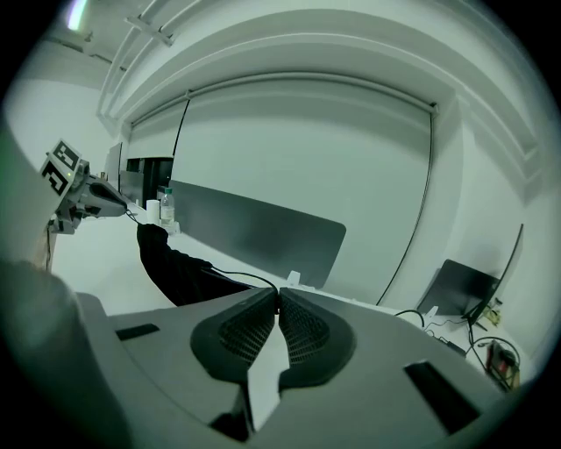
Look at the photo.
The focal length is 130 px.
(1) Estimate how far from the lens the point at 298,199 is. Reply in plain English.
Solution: The depth is 651 mm.
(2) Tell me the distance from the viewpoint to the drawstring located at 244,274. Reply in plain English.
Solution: The drawstring located at 244,274 sits about 432 mm away.
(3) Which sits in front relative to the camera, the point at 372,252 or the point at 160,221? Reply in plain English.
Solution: The nearer one is the point at 160,221.
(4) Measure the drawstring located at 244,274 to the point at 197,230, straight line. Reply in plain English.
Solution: Roughly 299 mm in a straight line.
